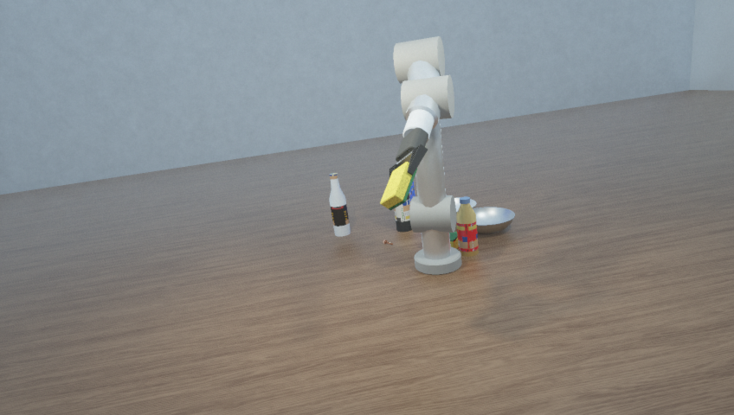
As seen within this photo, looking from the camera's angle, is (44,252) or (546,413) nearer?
(546,413)

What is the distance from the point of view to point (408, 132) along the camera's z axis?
3.221 ft

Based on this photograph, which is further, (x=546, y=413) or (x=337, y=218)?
(x=337, y=218)

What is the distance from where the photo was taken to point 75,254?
183.4 cm

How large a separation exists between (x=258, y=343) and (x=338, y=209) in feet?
2.222

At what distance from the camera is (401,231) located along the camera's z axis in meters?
1.568

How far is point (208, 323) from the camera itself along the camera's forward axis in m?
1.112

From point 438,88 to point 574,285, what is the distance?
0.573 metres

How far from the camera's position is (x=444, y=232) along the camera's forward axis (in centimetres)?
119.7

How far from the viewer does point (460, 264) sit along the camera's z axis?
1.229 meters

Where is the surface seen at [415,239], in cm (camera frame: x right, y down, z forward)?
(16.4, 10.8, 148.5)

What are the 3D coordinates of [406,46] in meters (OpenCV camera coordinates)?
(0.098, -0.400, 1.080)

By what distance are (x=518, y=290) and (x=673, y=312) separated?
0.310m

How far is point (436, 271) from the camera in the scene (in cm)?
119.5

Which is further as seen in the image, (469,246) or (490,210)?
(490,210)

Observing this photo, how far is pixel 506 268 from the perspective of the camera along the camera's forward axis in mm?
1185

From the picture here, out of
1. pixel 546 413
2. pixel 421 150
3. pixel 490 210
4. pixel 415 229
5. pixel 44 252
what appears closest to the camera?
pixel 546 413

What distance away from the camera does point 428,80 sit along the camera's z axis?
1.023 metres

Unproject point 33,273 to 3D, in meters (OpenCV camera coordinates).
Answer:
(-1.280, 0.254, 1.672)

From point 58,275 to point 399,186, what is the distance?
1449mm

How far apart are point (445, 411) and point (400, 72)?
2.536 feet

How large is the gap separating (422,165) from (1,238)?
2377 mm

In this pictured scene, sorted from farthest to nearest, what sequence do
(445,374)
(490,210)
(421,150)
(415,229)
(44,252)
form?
(44,252) > (490,210) > (415,229) > (421,150) > (445,374)
